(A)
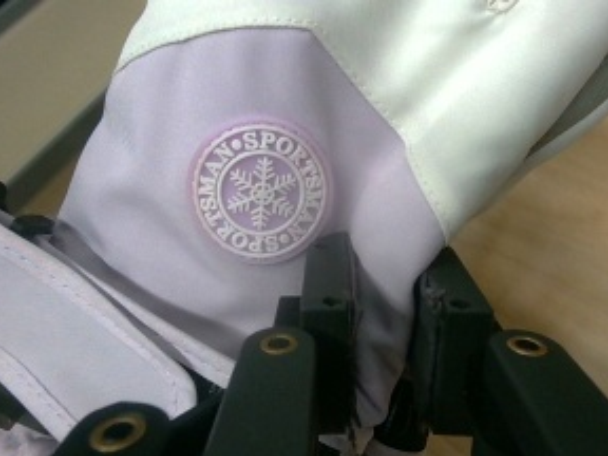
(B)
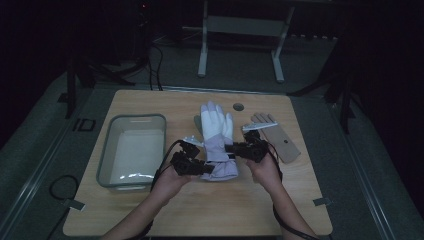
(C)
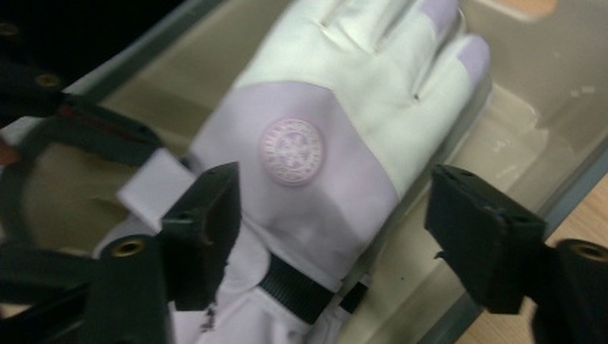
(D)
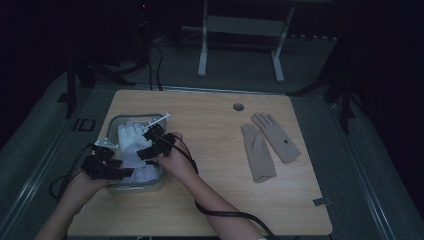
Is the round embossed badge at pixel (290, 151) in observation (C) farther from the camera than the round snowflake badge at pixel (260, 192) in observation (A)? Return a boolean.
True
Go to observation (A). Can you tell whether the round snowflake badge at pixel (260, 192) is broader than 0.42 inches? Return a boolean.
True
